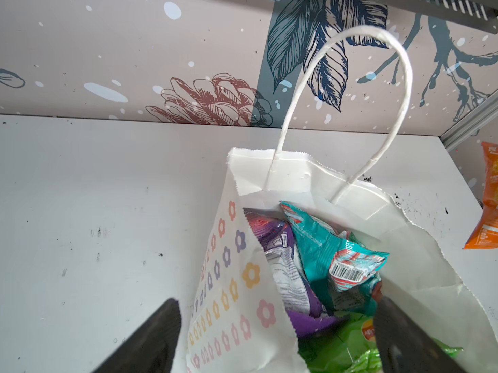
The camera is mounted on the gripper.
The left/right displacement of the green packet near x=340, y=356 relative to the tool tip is 5cm to the right.
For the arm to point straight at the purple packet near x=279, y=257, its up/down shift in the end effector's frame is 7cm down.
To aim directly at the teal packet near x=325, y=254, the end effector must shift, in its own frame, down.
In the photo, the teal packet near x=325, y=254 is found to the right of the gripper.
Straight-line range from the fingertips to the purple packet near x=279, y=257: 12cm.
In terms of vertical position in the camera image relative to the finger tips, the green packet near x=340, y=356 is further down.
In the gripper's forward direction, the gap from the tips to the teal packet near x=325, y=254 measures 11cm.
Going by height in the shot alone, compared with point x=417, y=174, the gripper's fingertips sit lower.
